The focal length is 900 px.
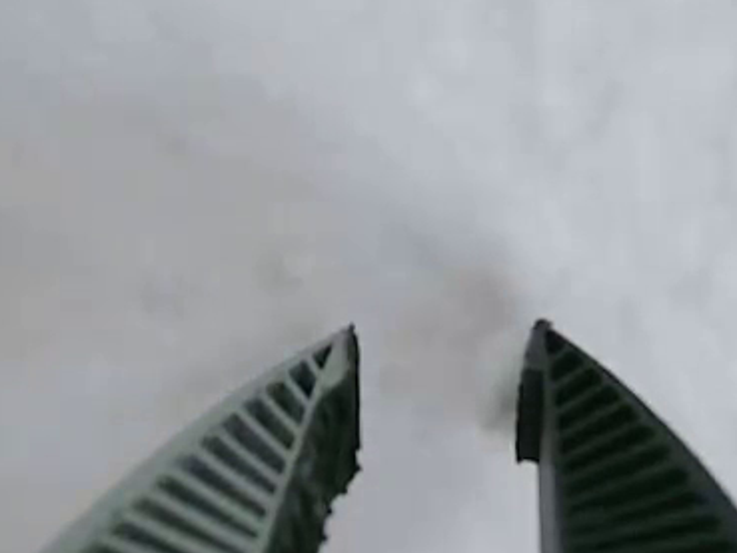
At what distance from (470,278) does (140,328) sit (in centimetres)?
4.7

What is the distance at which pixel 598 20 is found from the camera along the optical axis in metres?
0.106

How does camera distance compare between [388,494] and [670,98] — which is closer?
[670,98]

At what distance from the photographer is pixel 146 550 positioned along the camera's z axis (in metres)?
0.091

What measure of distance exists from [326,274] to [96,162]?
0.034 metres

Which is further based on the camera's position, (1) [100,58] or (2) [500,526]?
(2) [500,526]

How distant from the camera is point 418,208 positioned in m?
0.118

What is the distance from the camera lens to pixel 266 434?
104 millimetres

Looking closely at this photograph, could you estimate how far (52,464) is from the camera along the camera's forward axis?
14.0cm

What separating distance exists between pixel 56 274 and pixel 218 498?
0.047 m

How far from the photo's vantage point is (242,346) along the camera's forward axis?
12.9 cm

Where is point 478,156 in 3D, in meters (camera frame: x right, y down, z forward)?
(0.014, -0.015, 0.115)

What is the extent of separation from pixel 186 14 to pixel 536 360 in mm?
61

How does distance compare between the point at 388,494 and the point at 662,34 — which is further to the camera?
the point at 388,494

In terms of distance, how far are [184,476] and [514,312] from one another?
0.161 feet

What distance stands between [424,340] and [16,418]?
2.41 inches

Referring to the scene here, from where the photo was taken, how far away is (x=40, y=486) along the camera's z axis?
0.465 ft

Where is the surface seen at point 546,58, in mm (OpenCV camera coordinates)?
(22, -27, 109)

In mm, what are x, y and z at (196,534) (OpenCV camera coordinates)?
(-17, 25, 93)

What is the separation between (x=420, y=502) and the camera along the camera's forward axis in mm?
137

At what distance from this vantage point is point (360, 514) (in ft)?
0.455
